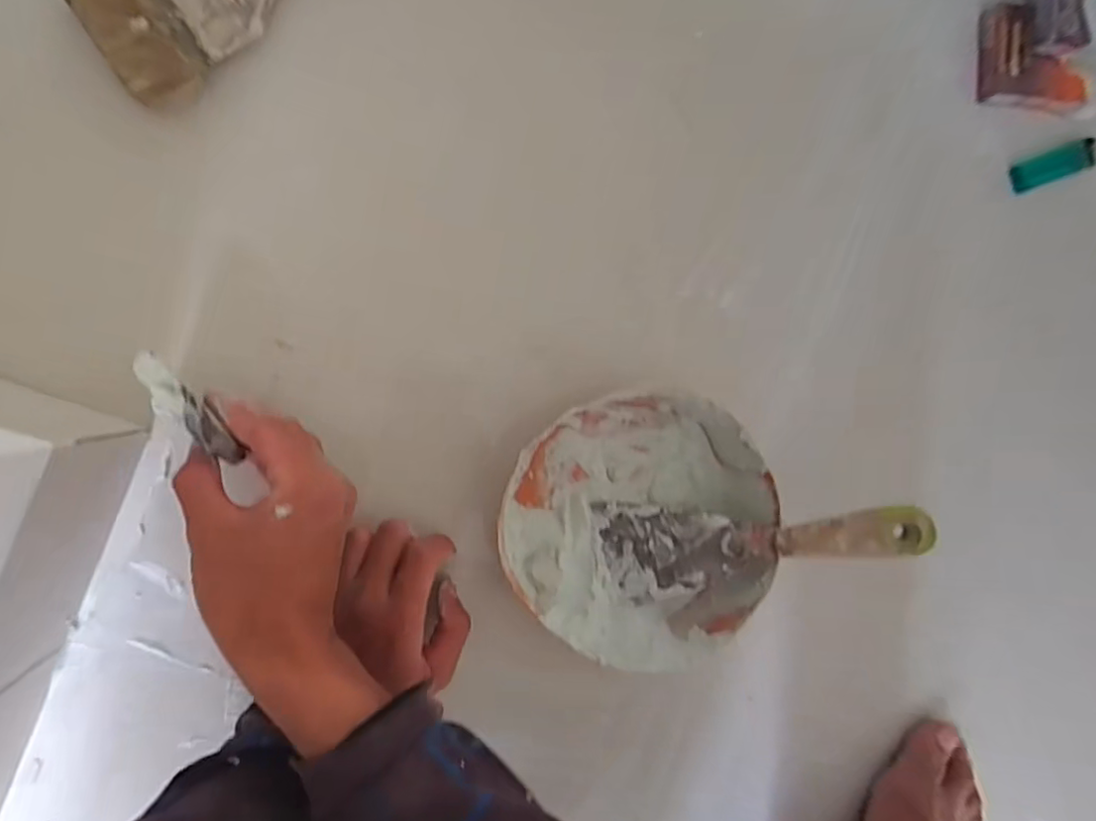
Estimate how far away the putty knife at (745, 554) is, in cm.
37.1
